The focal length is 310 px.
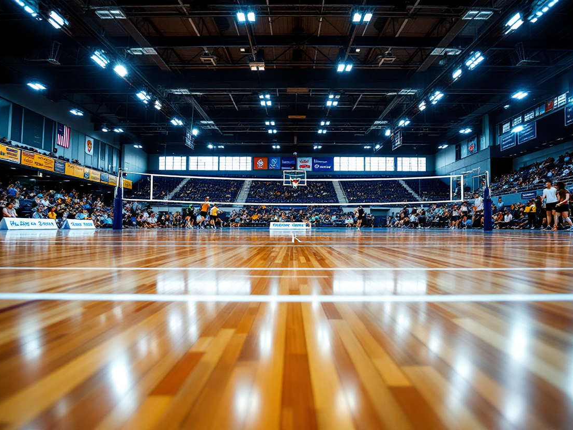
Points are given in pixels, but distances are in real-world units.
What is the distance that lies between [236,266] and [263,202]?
87.9ft

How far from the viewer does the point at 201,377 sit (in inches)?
25.7

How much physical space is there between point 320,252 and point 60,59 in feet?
53.1

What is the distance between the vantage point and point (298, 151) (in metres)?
31.6

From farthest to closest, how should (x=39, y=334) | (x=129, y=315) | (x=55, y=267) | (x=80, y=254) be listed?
(x=80, y=254) > (x=55, y=267) > (x=129, y=315) > (x=39, y=334)

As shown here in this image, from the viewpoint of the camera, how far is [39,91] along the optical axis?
18299mm

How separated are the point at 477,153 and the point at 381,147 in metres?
7.44

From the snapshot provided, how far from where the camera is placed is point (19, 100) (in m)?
18.1

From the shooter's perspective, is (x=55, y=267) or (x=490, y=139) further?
(x=490, y=139)

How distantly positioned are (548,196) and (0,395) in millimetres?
12988

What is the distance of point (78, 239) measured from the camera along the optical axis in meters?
6.32

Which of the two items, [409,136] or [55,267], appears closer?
[55,267]

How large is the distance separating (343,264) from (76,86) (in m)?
17.9

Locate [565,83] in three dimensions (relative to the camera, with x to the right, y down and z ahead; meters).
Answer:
(14.95, -7.04, 16.34)

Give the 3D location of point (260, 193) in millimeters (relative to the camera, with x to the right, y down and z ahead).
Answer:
(-2540, -2075, 29942)

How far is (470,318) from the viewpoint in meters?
1.05

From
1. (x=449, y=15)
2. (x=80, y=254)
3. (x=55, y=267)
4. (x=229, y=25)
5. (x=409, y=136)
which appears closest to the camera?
(x=55, y=267)

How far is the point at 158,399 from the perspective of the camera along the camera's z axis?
56 centimetres

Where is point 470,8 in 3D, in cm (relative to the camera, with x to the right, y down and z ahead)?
(572, -643, 953)

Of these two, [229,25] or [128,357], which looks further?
[229,25]

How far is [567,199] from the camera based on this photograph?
31.2 ft

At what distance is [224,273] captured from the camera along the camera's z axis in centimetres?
207

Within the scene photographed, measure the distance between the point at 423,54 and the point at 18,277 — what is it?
16526 mm
